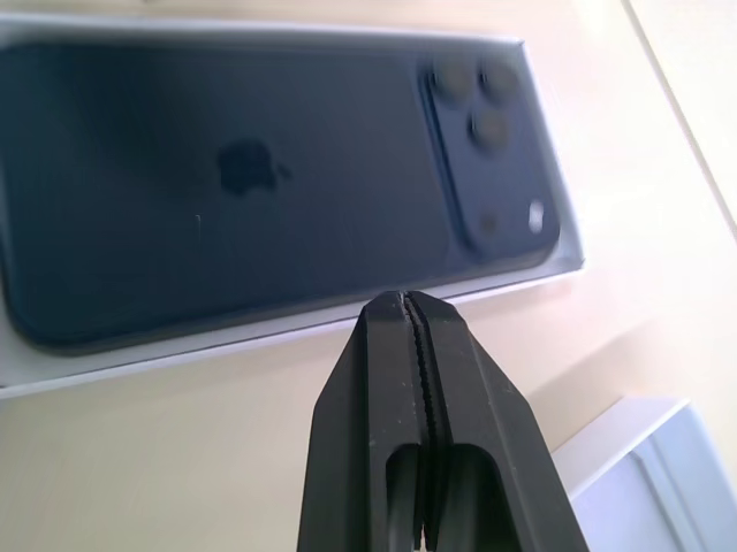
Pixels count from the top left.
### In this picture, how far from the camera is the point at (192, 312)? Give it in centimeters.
Its depth is about 11.2 centimeters.

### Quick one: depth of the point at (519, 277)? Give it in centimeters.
Roughly 16.7 centimeters from the viewpoint.

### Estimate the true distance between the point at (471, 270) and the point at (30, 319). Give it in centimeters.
Close to 12.0 centimeters.

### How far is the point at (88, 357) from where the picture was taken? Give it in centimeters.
I'd estimate 10.9 centimeters.

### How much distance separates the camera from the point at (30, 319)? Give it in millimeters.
That's 102 millimeters.

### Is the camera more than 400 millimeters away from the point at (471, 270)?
Nope.

